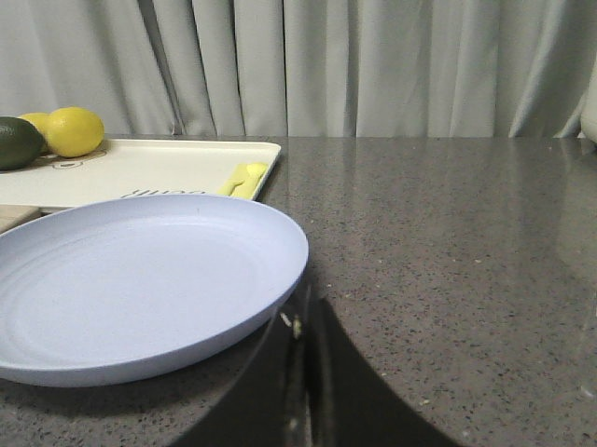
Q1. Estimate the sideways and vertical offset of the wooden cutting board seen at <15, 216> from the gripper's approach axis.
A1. Left: 25.7 cm; down: 7.8 cm.

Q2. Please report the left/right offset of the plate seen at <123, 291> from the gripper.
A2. Left: 12.2 cm.

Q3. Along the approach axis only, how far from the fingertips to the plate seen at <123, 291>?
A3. Around 17.7 cm.

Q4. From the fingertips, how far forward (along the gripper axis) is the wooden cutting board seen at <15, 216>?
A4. Around 28.9 cm.

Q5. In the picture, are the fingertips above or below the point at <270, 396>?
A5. Above.

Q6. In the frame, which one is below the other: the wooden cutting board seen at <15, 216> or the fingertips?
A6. The fingertips.

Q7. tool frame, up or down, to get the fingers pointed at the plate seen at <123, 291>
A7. Down.

